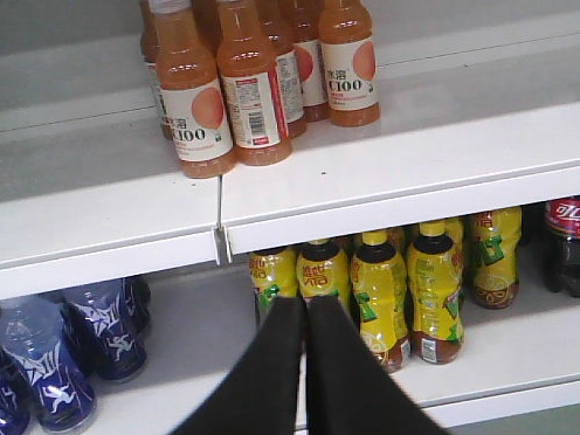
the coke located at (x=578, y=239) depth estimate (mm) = 766
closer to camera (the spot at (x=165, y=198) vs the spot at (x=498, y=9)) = spot at (x=165, y=198)
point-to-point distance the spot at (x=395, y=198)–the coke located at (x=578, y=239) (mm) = 355
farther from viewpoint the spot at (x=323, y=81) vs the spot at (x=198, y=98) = spot at (x=323, y=81)
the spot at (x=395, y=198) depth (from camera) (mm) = 553
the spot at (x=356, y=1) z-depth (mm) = 657
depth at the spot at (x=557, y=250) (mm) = 794
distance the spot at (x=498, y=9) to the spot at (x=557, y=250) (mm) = 350
